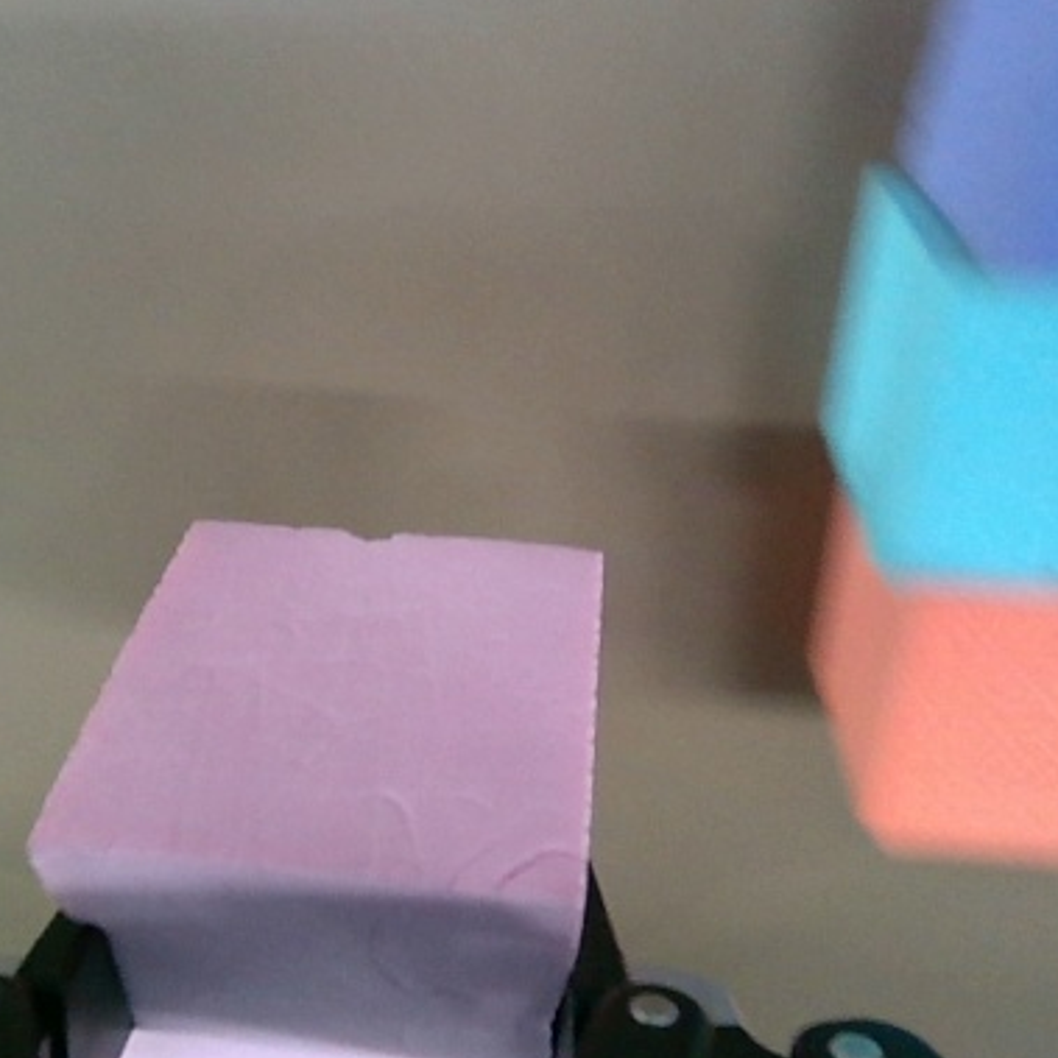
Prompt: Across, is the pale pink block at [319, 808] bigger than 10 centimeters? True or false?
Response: False

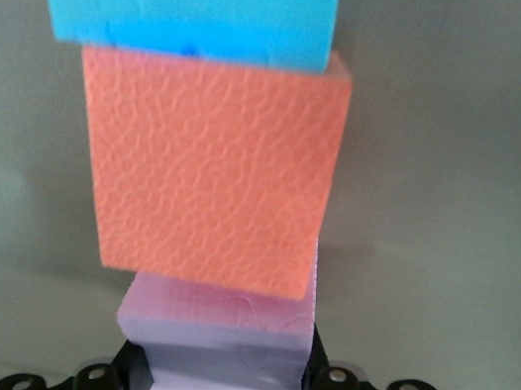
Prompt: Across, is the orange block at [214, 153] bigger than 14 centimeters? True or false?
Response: False

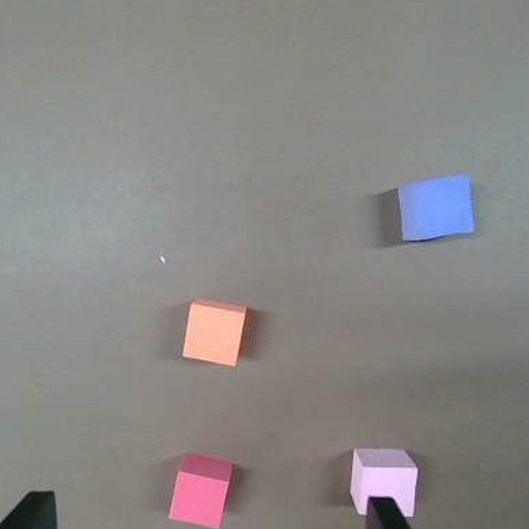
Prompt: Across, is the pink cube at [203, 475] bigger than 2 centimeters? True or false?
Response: True

